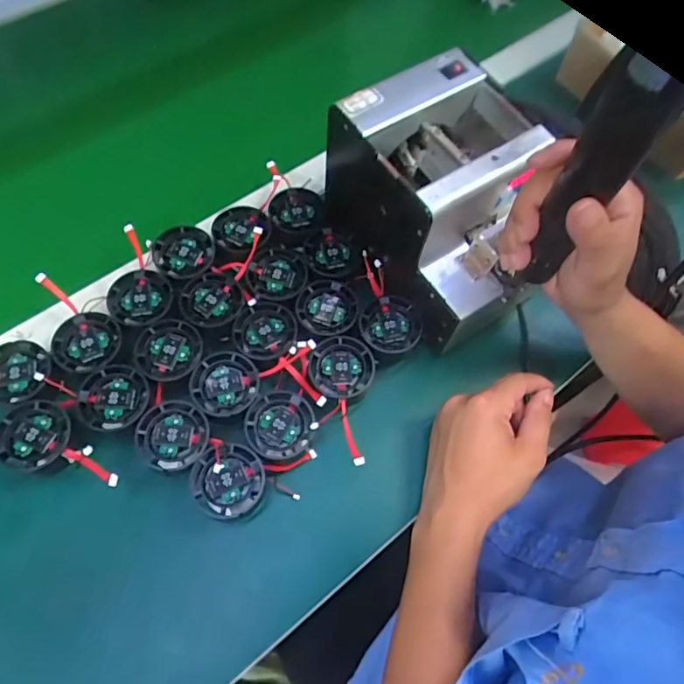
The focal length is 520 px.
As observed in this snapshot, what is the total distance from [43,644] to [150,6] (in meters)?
0.798

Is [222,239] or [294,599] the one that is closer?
[294,599]

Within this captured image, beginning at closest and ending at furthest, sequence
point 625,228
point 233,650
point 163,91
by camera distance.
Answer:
point 625,228, point 233,650, point 163,91

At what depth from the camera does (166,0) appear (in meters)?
0.714

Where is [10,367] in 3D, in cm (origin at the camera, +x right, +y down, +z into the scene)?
(-25.8, 2.0, 40.2)

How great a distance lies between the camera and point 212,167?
48.79 inches

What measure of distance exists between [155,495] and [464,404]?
0.809 ft

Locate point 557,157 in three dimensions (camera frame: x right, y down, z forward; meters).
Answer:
(0.135, -0.116, 0.323)

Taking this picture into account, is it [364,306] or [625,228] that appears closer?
[625,228]

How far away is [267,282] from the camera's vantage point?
450 mm

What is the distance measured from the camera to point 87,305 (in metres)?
0.439

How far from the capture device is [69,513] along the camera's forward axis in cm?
39.1

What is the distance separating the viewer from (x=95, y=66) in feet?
3.260

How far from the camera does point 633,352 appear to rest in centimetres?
39.9

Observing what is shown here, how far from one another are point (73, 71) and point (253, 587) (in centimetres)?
107.0

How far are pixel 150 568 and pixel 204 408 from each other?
0.127 metres

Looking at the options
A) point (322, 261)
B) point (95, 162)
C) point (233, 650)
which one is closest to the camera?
point (233, 650)

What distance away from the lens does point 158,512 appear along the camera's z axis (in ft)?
1.308

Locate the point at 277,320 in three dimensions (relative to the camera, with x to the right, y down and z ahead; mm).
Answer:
(-54, -18, 434)

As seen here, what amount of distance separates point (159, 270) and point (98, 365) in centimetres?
9.5

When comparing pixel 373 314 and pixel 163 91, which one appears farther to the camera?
pixel 163 91

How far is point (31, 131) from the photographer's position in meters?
1.242

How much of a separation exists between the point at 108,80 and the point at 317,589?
1043 millimetres
